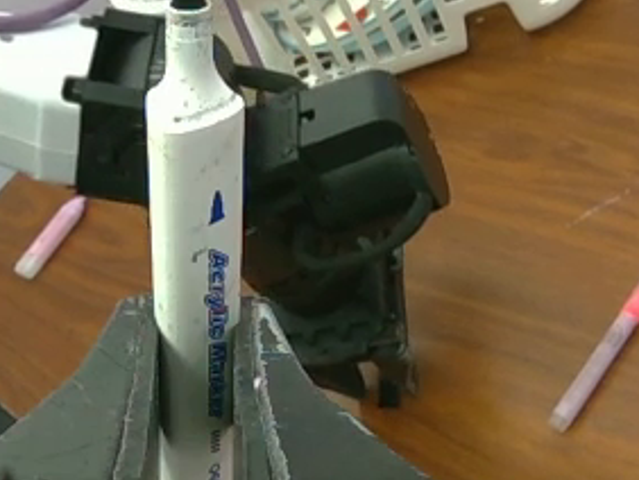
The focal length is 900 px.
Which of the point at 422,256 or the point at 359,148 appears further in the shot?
the point at 422,256

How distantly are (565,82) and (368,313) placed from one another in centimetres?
30.1

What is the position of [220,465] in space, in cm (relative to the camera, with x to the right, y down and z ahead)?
(-1.6, 3.5, 14.0)

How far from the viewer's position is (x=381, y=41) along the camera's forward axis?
0.743 m

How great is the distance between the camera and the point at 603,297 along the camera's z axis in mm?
565

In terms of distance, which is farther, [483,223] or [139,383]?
[483,223]

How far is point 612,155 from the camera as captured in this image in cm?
62.9

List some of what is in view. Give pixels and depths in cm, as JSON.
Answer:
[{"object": "white pen", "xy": [193, 202], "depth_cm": 11.6}]

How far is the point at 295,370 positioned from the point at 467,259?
1.708 ft

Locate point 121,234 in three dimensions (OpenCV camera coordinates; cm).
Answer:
(-17.8, -0.5, 78.4)

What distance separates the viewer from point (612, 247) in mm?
584

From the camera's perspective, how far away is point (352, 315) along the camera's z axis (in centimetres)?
48.9

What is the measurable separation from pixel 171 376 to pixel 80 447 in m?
0.045

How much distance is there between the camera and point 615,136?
63.9cm

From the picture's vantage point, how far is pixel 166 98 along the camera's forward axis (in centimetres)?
11.0

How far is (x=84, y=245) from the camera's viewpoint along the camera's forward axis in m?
0.791

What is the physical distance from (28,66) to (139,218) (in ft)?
1.430

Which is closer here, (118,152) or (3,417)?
(118,152)
